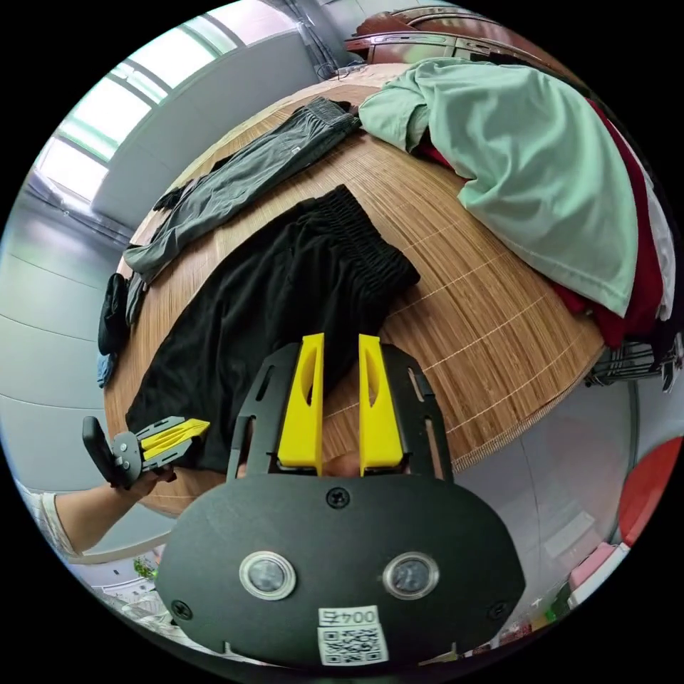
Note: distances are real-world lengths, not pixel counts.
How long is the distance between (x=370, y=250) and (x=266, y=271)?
0.439 feet

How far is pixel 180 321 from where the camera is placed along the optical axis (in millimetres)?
280

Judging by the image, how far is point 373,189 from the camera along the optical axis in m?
0.23

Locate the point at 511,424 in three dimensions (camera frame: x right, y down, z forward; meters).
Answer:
(0.168, 0.075, 0.142)

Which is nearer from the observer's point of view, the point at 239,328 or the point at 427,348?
the point at 427,348

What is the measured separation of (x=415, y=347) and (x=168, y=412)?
0.42 m

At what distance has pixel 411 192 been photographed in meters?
0.21

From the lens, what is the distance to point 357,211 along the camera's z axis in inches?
7.71

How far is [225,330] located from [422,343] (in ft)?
0.79

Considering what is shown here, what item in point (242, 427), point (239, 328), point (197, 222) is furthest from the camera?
point (197, 222)

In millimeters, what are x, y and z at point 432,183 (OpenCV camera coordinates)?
(130, -232, 207)

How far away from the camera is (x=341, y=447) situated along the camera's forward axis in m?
0.19

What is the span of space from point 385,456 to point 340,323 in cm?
14.1

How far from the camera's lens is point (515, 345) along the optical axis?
15.3 cm

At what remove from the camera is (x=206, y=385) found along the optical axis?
0.25 meters

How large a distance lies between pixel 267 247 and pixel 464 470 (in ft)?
1.16

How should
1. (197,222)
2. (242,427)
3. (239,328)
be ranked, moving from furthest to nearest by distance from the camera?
(197,222) → (239,328) → (242,427)

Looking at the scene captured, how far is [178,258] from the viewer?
1.214 ft

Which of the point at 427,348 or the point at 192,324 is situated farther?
the point at 192,324

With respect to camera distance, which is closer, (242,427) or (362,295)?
(242,427)

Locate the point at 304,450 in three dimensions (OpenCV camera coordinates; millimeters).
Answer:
(-12, 35, 62)

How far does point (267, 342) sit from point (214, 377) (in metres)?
0.11

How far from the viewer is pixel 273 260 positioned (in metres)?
0.24
